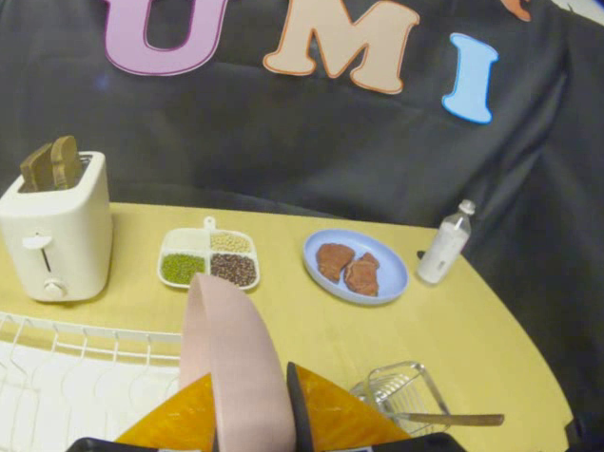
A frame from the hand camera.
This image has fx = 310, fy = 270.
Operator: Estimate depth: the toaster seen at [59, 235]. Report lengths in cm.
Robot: It's roughly 28.5 centimeters from the lens.
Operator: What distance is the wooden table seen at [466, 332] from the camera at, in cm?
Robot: Its depth is about 48.1 centimeters.
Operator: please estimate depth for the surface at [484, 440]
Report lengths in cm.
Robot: Around 26.7 centimeters.
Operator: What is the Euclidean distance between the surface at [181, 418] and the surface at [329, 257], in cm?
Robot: I'd say 52.1 centimeters.
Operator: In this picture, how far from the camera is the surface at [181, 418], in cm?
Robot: It's 7.8 centimeters away.
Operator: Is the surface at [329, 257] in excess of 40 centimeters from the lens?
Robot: Yes
